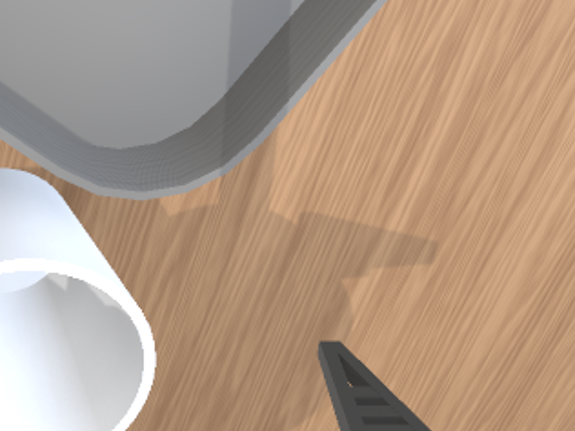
**Question:** Could you estimate how much farther the spot at (441, 53) is from the camera than the cup at (20, 331)?
**Answer:** roughly 44 millimeters

**Question:** Would you say the spot at (224, 262) sits under 190 millimeters away from the camera? (Y/N)
**Answer:** N

**Question:** How far away does the spot at (441, 257) sit from the point where this was shot?
**Answer:** roughly 316 millimeters

**Question:** Estimate the camera's range to the spot at (346, 155).
**Answer:** roughly 277 millimeters

